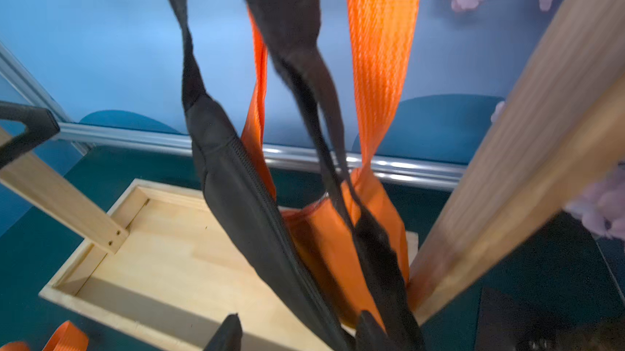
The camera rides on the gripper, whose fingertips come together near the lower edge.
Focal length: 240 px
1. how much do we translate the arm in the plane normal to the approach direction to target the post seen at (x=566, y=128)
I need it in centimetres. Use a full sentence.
Before approaching the post seen at (x=566, y=128), the arm must first move 8.7 centimetres right and 6.9 centimetres up.
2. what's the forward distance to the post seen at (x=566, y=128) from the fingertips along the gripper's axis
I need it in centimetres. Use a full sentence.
For the fingertips to be even with the post seen at (x=566, y=128), the arm must advance 2.0 centimetres.
